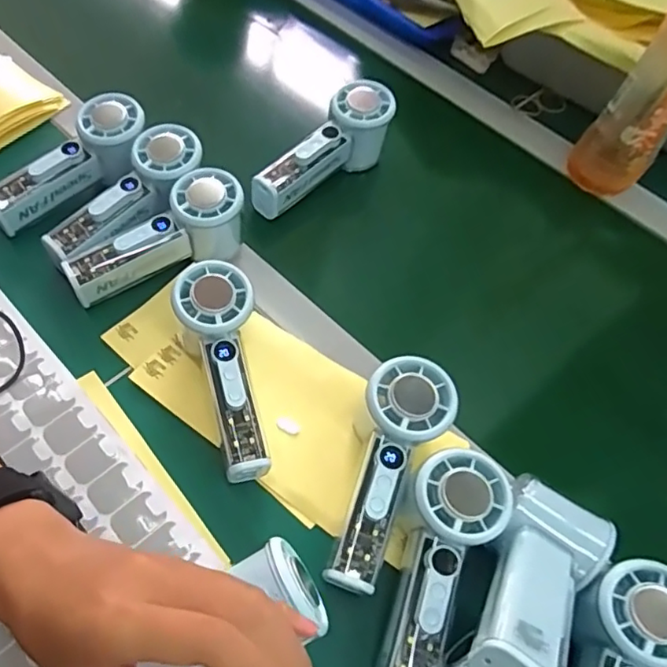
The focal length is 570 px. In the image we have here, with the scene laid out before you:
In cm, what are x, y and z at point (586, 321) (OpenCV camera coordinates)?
(41.8, -1.1, 108.7)

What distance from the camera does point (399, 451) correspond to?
0.38 meters

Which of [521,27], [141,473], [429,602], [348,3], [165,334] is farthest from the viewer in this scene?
[348,3]

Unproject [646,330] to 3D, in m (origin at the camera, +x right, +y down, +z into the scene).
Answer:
(0.478, 0.006, 1.015)

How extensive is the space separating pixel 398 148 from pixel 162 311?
64.0cm

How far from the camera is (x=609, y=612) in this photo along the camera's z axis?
1.139ft

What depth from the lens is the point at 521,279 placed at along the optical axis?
111.0 centimetres

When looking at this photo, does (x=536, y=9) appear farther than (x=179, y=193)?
Yes

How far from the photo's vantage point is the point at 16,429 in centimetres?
36.3

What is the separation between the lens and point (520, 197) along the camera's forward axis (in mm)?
1034

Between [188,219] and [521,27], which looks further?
[521,27]

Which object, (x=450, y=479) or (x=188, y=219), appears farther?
(x=188, y=219)

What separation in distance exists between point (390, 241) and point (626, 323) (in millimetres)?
407

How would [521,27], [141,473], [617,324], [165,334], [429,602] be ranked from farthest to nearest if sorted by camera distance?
[617,324]
[521,27]
[165,334]
[141,473]
[429,602]

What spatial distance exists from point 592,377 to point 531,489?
2.487ft

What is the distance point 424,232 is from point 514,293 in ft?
0.65

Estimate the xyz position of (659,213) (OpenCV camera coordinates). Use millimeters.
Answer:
(297, -107, 621)

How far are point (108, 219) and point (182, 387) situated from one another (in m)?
0.15

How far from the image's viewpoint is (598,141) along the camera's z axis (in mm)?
596

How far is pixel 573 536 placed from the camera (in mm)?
370

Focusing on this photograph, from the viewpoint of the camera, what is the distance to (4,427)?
362 millimetres

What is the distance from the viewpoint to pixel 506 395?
1.17 meters

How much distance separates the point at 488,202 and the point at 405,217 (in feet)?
0.44
